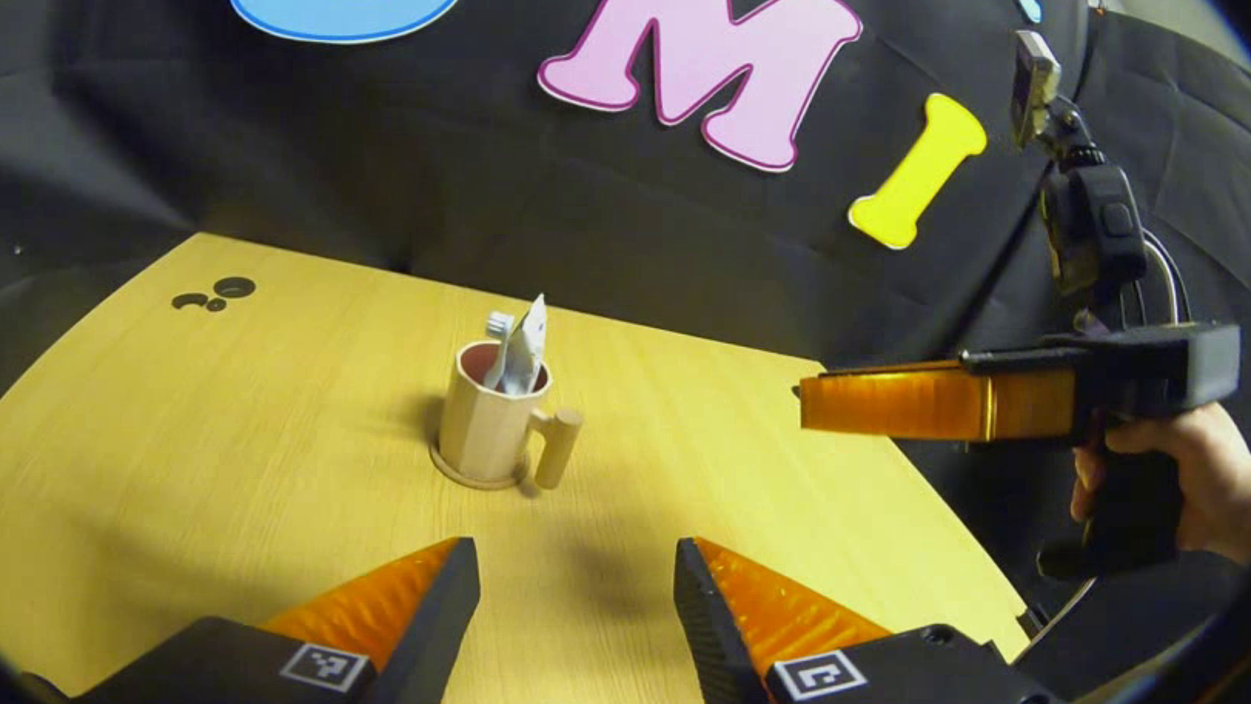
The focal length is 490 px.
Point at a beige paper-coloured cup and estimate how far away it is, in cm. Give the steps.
Location: (489, 422)
Opposite edges: (443, 404), (577, 436)
Span in pixels = √((577 − 443)² + (436 − 404)²) = 138 px
Actual span ≈ 10.6 cm
Distance from the camera = focal length × actual span / span in pixels = 490 × 10.6 / 138 = 37.6 cm
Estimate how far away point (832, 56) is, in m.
0.492
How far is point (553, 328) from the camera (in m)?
0.688
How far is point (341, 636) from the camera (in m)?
0.079
